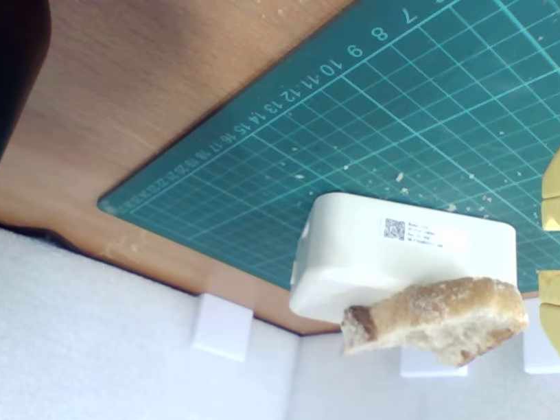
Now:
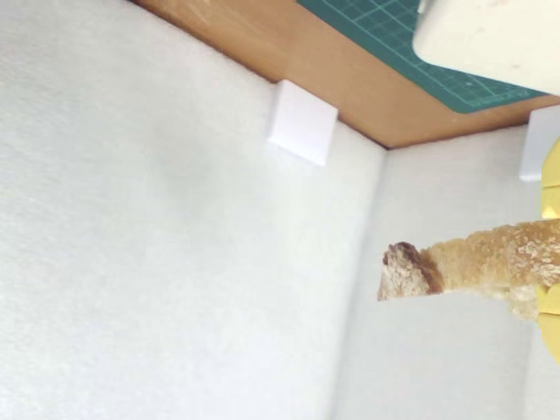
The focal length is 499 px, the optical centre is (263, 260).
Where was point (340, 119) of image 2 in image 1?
[255, 317]
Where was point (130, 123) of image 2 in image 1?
[67, 350]
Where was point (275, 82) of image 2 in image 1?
[197, 295]
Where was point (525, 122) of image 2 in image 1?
hidden
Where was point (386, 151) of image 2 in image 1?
[300, 337]
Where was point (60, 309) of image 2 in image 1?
out of view
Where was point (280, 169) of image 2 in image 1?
[206, 368]
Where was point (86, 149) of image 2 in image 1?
[25, 380]
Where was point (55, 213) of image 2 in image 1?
out of view
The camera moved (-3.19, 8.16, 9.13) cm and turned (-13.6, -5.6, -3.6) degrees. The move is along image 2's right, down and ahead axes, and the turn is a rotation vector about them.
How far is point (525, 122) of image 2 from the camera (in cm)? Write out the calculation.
In image 1: hidden, so can't triangulate
Depth ≈ 50.0 cm
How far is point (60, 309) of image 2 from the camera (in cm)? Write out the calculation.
In image 1: out of view, so can't triangulate
Depth ≈ 45.2 cm
